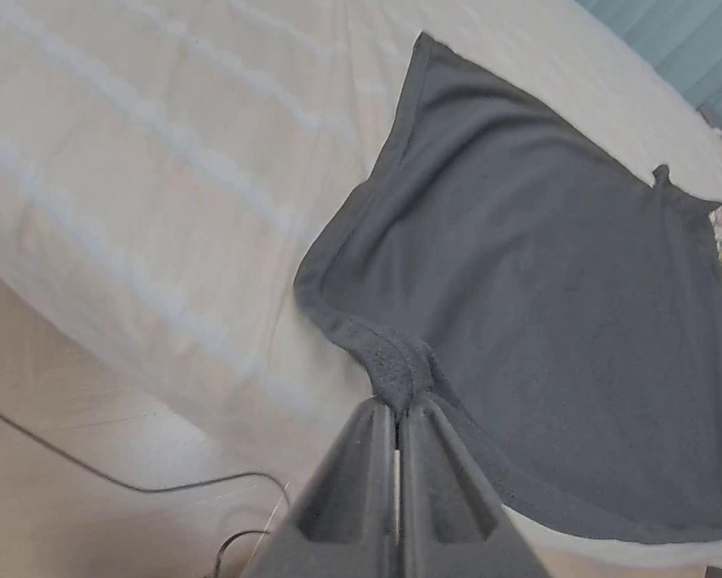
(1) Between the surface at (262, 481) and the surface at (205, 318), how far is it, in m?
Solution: 0.449 m
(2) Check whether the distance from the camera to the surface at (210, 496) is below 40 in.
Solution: Yes
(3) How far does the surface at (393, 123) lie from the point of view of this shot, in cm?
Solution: Approximately 25.4 cm.
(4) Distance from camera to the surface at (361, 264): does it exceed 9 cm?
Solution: Yes
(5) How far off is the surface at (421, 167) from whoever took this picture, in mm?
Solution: 236 mm, roughly.
